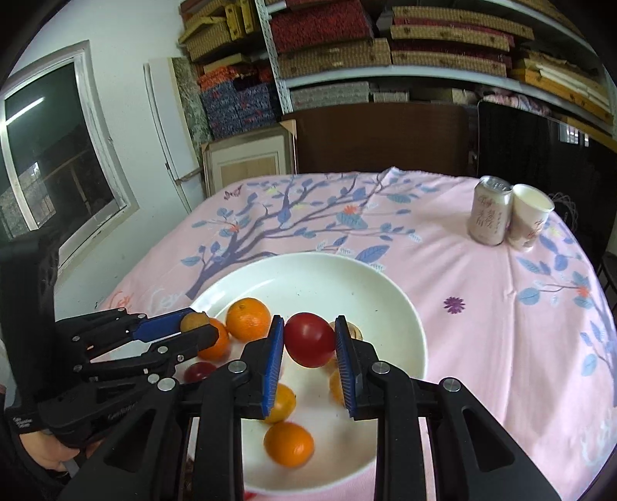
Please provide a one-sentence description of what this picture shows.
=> Black grippers are positioned around a large white plate of red and orange fruit on a table with a floral cloth, with a can and a cup nearby and shelves of boxes in the background.
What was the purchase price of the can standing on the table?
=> The photo cannot tell.
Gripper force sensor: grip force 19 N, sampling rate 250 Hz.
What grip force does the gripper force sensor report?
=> 19 N.
If I drew a straight line from the spot at pixel <275, 339> to the spot at pixel <340, 159>, how long would it be? [millimeters]
=> 1110
Distance of the red fruit @ <310, 339> from camera < 200 millimeters?
=> Yes.
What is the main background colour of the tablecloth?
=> Pale pink.
Tell me how far into the scene the white plate @ <385, 293> sits, measured from the camera. [millimeters]
=> 227
